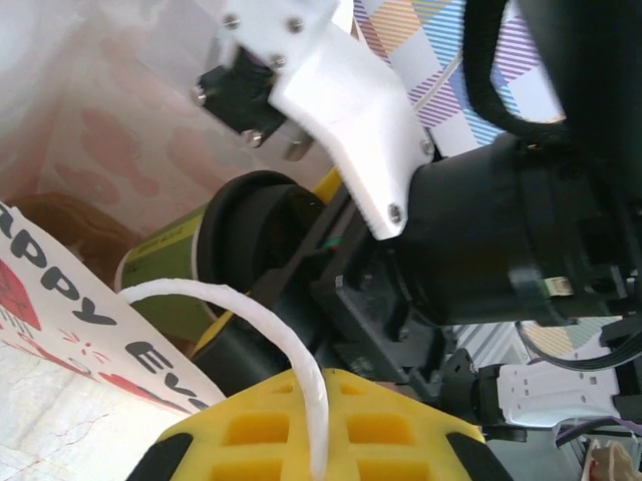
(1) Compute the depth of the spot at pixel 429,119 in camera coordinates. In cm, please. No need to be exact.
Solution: approximately 79 cm
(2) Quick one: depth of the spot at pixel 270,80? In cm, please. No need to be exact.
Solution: approximately 10 cm
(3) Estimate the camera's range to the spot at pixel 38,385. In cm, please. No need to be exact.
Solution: approximately 30 cm
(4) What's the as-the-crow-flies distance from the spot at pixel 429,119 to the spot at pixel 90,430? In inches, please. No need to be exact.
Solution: approximately 29 in
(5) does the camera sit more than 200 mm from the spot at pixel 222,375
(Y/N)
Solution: N
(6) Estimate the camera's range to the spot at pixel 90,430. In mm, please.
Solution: approximately 312 mm
